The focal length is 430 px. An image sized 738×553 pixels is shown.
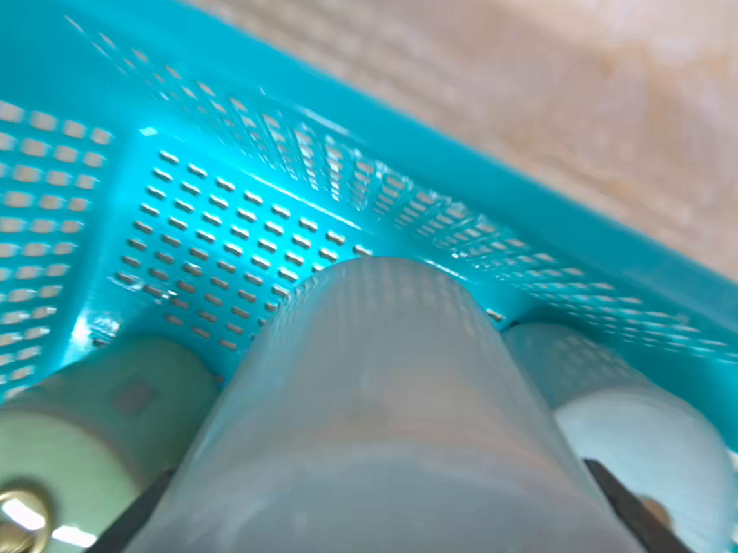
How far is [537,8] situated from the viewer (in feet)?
0.691

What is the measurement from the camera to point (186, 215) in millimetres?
226

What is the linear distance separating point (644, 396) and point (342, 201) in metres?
0.142

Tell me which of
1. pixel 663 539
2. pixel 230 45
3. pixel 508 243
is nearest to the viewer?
pixel 663 539

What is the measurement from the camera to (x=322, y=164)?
15.5 cm

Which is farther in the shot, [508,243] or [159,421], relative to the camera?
[159,421]

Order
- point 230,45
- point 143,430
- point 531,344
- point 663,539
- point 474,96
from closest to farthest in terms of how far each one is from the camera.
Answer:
1. point 663,539
2. point 230,45
3. point 143,430
4. point 531,344
5. point 474,96

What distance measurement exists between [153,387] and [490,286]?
16.4 cm

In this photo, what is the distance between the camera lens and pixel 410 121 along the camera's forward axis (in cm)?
11.5

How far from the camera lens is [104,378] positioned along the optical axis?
17.9cm

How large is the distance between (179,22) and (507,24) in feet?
0.545

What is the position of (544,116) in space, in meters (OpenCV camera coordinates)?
(0.091, -0.078, 0.219)

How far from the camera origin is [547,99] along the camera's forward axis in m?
0.218

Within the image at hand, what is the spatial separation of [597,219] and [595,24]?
14.8 cm

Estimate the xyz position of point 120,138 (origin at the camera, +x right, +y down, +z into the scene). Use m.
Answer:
(-0.123, -0.064, 0.213)

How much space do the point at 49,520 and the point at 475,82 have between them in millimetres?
241

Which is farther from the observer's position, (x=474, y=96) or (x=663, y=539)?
(x=474, y=96)

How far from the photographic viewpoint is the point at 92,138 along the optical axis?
20.1 centimetres

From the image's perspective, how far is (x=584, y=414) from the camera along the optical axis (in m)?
0.145

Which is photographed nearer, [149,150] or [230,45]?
[230,45]

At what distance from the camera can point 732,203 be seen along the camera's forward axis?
0.739ft

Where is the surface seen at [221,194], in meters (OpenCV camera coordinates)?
(-0.076, -0.041, 0.224)

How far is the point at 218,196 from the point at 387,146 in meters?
0.136
